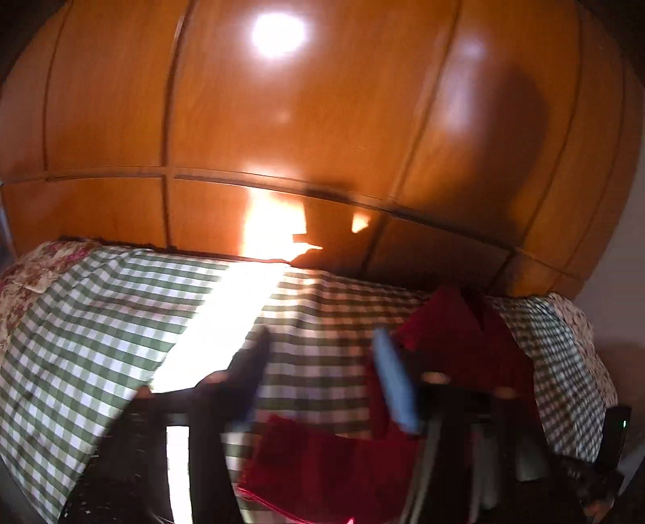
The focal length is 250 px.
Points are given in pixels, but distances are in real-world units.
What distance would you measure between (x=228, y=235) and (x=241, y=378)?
0.397m

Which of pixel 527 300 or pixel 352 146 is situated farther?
pixel 527 300

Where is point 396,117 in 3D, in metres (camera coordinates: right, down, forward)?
(0.113, -0.223, 0.303)

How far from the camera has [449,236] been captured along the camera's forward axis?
0.442 metres

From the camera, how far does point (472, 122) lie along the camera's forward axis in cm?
29.0

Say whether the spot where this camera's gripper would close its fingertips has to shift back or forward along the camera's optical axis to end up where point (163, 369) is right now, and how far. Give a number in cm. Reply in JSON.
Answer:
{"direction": "forward", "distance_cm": 9.5}

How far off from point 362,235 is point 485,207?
0.263m

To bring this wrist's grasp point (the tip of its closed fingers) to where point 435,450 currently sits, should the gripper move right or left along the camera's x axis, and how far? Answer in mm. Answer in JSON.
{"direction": "right", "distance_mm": 31}

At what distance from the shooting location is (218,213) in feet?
1.334

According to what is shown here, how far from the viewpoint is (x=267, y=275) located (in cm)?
41.9

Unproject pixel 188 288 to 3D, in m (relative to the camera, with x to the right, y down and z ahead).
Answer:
(-0.209, 0.034, 0.348)

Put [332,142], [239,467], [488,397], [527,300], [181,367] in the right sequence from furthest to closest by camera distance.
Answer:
[527,300]
[332,142]
[181,367]
[239,467]
[488,397]

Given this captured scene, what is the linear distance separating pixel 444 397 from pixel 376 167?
358mm

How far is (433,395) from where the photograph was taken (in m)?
0.068

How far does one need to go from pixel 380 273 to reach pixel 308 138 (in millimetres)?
302

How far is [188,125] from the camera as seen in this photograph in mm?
300

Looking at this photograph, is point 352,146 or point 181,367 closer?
point 181,367

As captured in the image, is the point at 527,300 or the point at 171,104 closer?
the point at 171,104

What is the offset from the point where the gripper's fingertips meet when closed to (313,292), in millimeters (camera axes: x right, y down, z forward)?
(-12, 7, 276)

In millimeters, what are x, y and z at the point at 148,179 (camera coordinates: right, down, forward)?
(-317, -161, 350)

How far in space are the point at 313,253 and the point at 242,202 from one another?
0.162 meters

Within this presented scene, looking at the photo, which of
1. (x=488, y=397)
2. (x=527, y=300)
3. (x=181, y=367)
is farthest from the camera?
(x=527, y=300)

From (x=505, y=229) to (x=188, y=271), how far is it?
25.53 inches

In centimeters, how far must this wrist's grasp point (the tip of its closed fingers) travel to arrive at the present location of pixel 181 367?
21.0

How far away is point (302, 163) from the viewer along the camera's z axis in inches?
13.99

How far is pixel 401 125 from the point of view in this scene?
12.22 inches

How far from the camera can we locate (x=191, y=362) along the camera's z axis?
247mm
